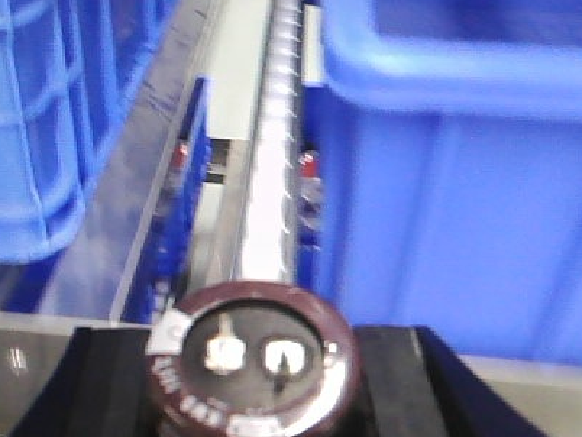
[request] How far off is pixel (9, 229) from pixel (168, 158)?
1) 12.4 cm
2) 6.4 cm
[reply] 1)
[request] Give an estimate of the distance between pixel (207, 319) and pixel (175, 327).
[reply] 0.5 cm
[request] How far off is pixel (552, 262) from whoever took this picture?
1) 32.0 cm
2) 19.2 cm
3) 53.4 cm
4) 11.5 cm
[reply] 1)
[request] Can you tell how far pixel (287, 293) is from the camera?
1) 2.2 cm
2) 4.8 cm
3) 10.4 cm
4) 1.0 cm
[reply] 3)
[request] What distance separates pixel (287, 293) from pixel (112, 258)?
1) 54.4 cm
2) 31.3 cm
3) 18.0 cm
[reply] 2)
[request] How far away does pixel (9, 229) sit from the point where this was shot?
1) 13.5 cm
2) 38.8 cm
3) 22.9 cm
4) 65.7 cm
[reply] 2)
